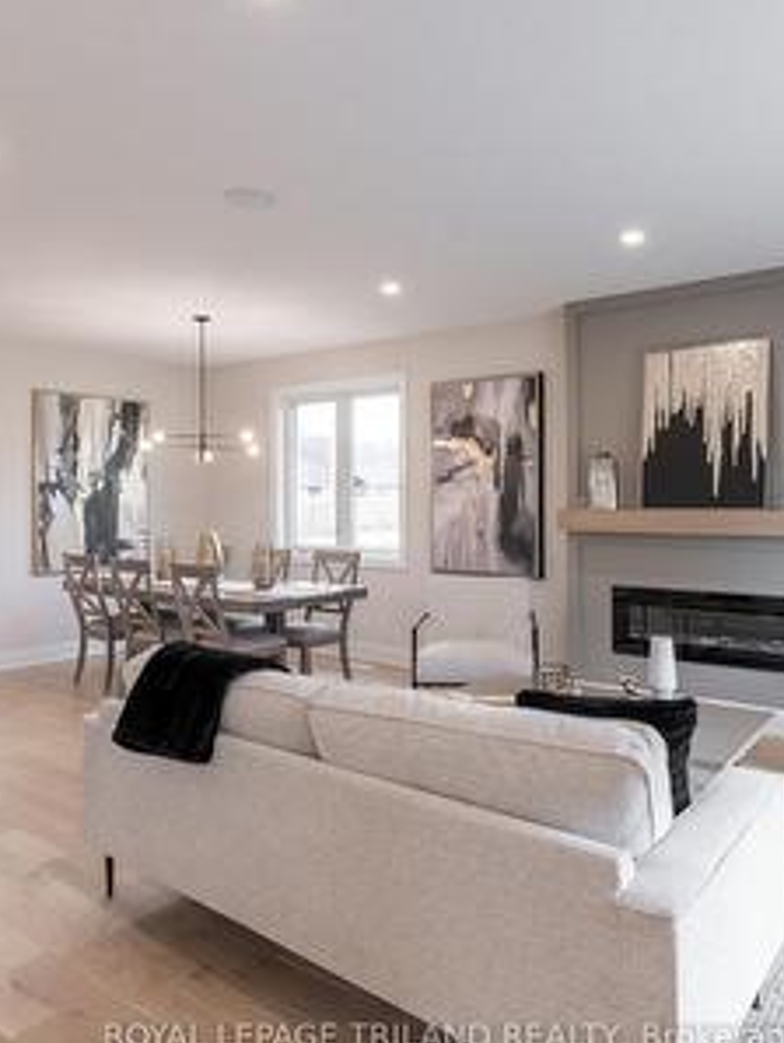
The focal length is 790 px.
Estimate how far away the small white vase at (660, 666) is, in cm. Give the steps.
Edges: (659, 634), (662, 698)
Physical size ≈ 25.0 cm
Apparent size = √((662 − 659)² + (698 − 634)²) = 64 px
Distance = focal length × physical size / apparent size = 790 × 25.0 / 64 = 308.6 cm
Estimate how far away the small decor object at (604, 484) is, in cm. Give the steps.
Edges: (602, 451), (602, 510)
Physical size ≈ 37.6 cm
Apparent size = 510 − 451 = 59 px
Distance = focal length × physical size / apparent size = 790 × 37.6 / 59 = 503.5 cm
